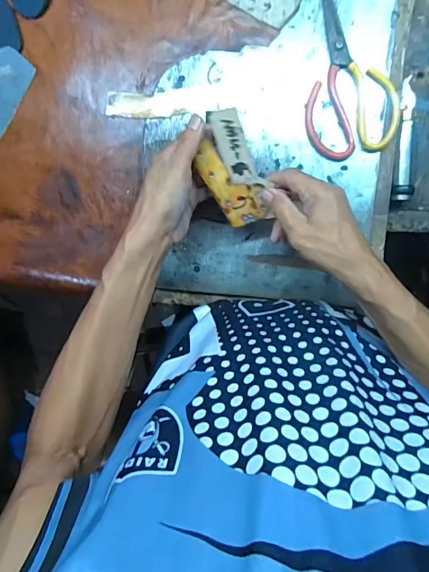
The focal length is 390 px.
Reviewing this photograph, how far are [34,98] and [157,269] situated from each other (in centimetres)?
27.4

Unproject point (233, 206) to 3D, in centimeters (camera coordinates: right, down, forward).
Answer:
(2.1, -8.6, 41.0)

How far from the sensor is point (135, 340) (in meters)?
0.41

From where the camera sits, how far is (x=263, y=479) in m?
0.23

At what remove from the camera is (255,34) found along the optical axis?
41.9cm

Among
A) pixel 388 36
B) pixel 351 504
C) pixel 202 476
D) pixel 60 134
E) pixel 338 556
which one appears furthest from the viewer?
pixel 60 134

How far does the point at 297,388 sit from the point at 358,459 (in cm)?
7.6

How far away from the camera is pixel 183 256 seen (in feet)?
1.59

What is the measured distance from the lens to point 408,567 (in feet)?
0.61

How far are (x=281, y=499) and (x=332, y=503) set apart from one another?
0.092ft

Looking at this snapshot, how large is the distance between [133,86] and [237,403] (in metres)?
0.37

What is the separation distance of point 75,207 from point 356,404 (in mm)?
389

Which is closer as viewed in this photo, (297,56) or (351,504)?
(351,504)

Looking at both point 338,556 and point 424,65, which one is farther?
point 424,65

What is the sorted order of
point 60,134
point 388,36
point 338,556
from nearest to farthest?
point 338,556
point 388,36
point 60,134

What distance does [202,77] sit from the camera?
1.443 ft

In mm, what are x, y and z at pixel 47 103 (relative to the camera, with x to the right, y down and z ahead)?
(-200, -222, 461)

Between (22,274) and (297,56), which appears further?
(22,274)

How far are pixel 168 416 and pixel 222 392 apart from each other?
4.5 cm

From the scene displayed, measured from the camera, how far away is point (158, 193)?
1.183ft

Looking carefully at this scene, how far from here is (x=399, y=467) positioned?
0.24 metres

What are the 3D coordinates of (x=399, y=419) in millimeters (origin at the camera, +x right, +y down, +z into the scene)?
(131, 93, 280)

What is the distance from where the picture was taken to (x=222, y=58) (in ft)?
1.42
